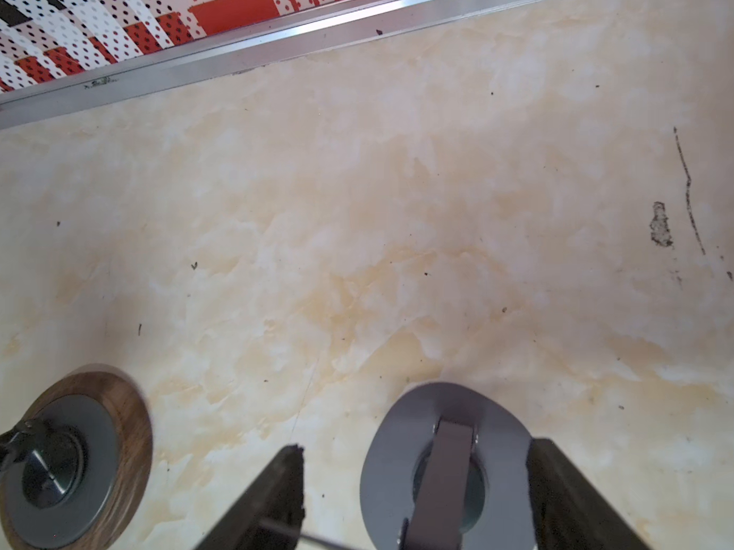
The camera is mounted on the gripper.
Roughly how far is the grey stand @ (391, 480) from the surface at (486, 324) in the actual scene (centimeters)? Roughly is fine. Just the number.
8
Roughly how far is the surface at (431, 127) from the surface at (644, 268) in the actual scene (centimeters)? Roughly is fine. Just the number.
14
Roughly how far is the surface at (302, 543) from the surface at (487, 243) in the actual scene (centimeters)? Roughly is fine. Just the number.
17
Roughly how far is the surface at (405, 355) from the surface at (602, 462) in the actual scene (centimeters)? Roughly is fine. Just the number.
10
